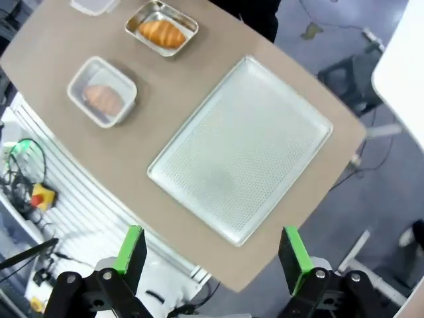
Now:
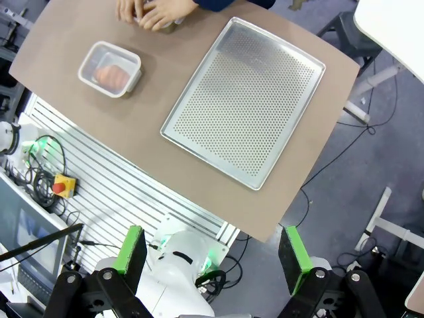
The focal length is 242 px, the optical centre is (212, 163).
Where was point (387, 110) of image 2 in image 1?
[379, 155]
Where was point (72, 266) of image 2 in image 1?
[44, 275]
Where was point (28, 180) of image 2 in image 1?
[6, 180]
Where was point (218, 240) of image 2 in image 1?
[192, 278]
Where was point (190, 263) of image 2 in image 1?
[162, 302]
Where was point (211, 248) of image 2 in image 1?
[184, 285]
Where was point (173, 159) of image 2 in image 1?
[157, 201]
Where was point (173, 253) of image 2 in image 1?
[146, 291]
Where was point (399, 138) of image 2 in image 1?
[386, 185]
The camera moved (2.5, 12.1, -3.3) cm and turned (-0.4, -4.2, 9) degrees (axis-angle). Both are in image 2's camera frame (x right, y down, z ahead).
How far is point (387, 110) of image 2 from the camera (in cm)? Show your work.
In image 1: (379, 155)
Lens distortion: too large to triangulate
Depth ≈ 139.0 cm
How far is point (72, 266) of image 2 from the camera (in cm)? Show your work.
In image 1: (44, 275)
Lens distortion: too large to triangulate
Depth ≈ 78.8 cm
